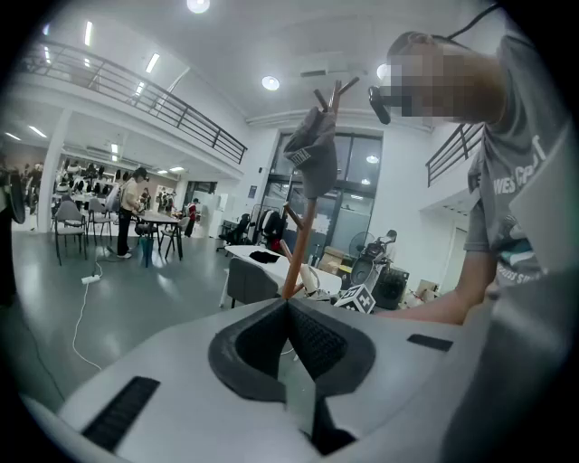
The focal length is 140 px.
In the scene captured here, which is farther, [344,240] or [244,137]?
[244,137]

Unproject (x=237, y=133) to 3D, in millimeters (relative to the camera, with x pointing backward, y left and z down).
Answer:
(-3968, 1696, -3439)

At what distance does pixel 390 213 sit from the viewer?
2839 mm

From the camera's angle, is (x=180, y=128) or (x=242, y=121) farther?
(x=242, y=121)

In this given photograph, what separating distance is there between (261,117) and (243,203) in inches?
121.37

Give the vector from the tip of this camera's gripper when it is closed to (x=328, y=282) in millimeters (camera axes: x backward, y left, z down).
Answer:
(-1031, -364, 389)

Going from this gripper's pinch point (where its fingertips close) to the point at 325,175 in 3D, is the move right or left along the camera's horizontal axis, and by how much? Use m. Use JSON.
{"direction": "right", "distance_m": 0.079}

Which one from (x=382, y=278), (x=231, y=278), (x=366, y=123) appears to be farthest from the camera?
(x=366, y=123)

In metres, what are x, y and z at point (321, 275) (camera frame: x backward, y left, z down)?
(-1.332, -0.354, 0.435)

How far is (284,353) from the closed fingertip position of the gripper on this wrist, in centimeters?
130.0

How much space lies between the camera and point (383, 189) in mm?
2921

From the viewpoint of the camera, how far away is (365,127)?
2.965 m

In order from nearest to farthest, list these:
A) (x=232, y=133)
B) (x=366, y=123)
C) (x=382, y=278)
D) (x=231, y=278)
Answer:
(x=231, y=278) → (x=382, y=278) → (x=366, y=123) → (x=232, y=133)

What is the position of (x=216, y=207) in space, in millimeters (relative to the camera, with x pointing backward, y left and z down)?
(-4443, 2445, -882)

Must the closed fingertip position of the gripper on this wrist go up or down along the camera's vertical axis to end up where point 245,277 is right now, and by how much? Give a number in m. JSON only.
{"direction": "down", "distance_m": 0.270}

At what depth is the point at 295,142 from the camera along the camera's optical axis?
0.932ft

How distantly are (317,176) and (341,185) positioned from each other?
12.048 feet

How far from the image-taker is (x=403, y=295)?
2.379 meters

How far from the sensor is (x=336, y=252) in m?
3.039

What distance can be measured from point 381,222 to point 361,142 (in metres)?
2.442

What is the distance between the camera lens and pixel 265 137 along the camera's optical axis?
13.839 ft

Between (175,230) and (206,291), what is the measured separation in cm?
125.1

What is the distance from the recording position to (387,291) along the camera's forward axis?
2152 mm

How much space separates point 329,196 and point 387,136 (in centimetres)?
246.6

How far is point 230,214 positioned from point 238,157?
204.5cm

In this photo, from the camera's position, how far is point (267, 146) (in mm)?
4166
